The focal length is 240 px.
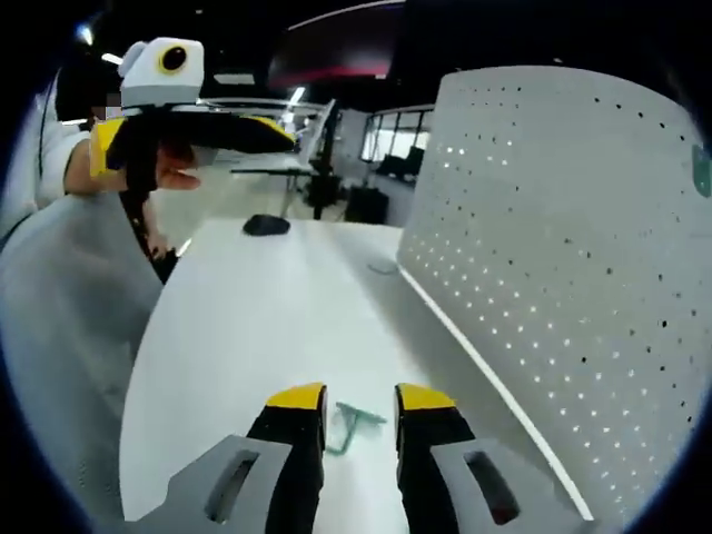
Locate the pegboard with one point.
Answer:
(579,256)

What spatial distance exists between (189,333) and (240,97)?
5.777m

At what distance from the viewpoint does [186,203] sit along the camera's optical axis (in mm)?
2615

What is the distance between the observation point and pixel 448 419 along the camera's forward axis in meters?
0.073

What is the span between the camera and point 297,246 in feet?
1.425

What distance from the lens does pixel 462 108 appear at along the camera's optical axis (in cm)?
25.3

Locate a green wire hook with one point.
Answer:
[356,413]

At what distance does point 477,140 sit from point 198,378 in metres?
0.408

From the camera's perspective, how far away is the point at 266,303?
0.277 metres

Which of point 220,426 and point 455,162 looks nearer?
point 220,426

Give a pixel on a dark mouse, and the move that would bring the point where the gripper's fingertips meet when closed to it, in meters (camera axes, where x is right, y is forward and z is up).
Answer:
[267,225], offset (-0.199, 0.317, 0.158)

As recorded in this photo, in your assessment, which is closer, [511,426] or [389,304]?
[511,426]

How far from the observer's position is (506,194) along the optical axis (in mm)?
215

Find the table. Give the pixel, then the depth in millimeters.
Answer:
[256, 334], 229 millimeters

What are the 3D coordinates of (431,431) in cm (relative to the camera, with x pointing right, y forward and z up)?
(2.5, 6.8, -5.6)

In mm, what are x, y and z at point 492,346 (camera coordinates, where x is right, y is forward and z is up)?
(154, 236, -83)

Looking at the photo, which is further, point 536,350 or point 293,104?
point 293,104

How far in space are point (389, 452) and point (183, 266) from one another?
37.1 centimetres

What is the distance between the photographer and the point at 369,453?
145 mm

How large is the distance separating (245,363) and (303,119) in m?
5.455

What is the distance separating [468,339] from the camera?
272 millimetres
